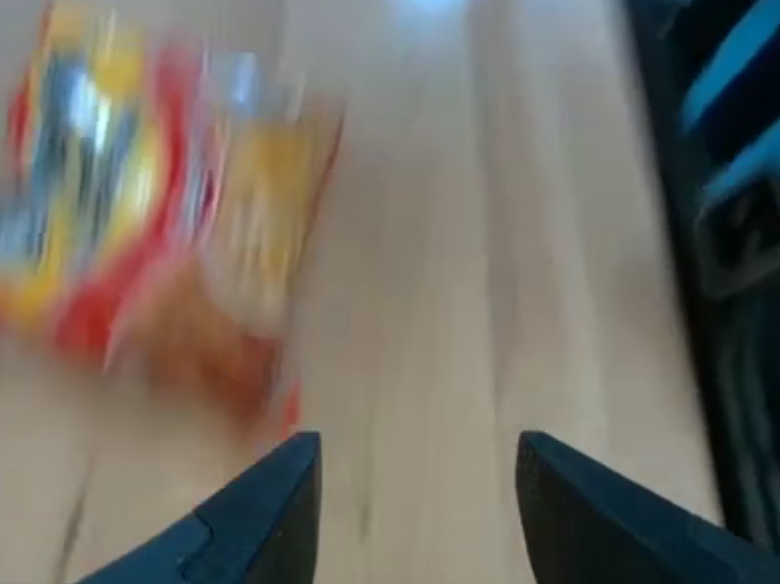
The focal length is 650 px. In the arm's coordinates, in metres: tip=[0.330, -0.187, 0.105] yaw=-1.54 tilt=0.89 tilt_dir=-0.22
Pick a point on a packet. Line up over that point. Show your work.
Packet: pixel (126, 258)
Spot straight below the gripper: (285, 566)
Offset right in the image ≈ -0.060 m
Offset up in the image ≈ 0.079 m
Image right, in the arm's axes = (cos(yaw), sin(yaw)) = (cos(-1.54), sin(-1.54)) = (0.031, -1.000)
Image up, in the arm's axes = (-sin(yaw), cos(yaw)) = (1.000, 0.031)
Move = offset right · image right + offset up · image up = -0.060 · (0.031, -1.000) + 0.079 · (1.000, 0.031) = (0.077, 0.062) m
Target = tip + move = (0.330, -0.187) + (0.077, 0.062) = (0.407, -0.125) m
Length of the move = √(0.077² + 0.062²) = 0.099 m
Lined up before moving (within 0.02 m)? 0.099 ≥ 0.02, so no
